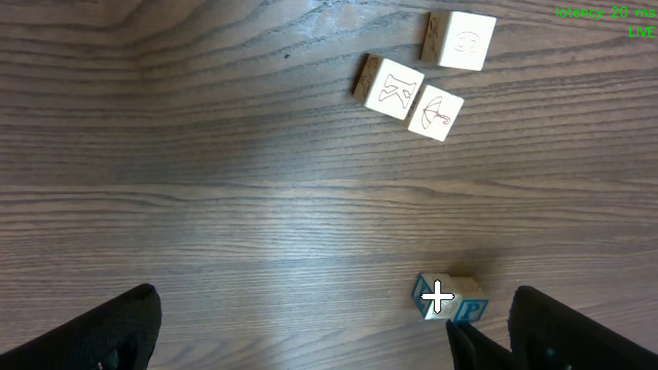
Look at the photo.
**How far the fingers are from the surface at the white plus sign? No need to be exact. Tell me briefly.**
About 9 in straight-line.

